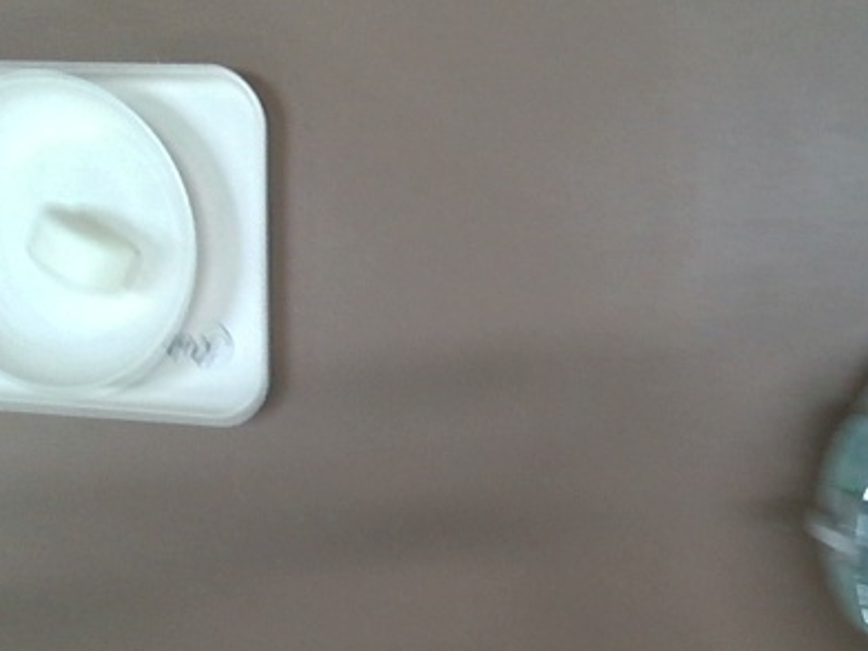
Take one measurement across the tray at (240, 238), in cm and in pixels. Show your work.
True size: about 22.6 cm
Edges: (44, 412), (50, 62)
Apparent size = sqrt((50 - 44)^2 + (412 - 62)^2) = 350 px
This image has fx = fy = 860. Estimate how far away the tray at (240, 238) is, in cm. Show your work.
Distance = focal length * true size / apparent size = 860 * 22.6 / 350 = 55.5 cm
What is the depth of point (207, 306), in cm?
55.2
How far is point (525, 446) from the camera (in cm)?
54.0
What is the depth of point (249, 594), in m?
0.590
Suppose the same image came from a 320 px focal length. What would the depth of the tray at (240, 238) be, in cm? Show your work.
Distance = focal length * true size / apparent size = 320 * 22.6 / 350 = 20.7 cm
